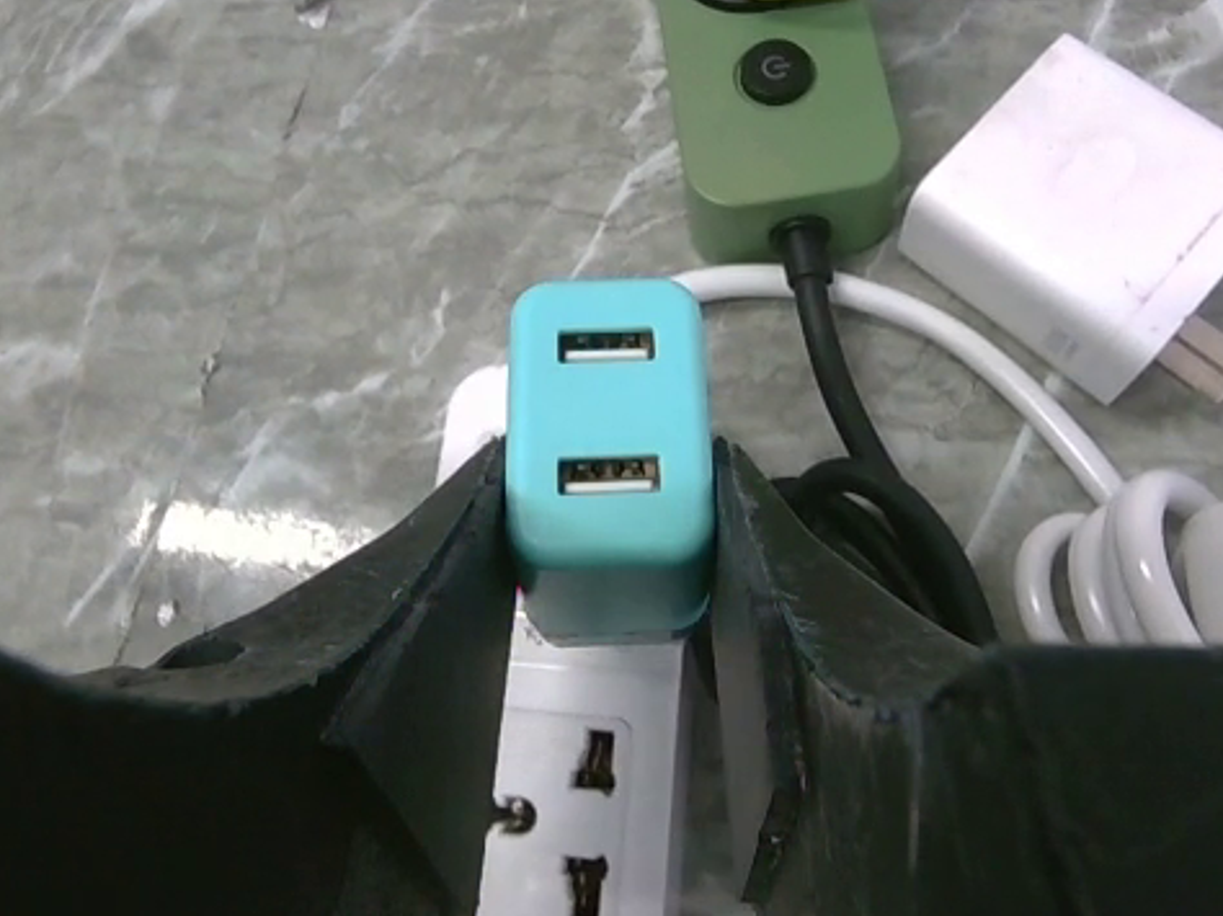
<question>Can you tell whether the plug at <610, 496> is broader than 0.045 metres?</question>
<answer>No</answer>
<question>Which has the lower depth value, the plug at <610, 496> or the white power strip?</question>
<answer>The plug</answer>
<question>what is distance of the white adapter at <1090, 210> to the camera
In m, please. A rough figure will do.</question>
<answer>0.20 metres</answer>
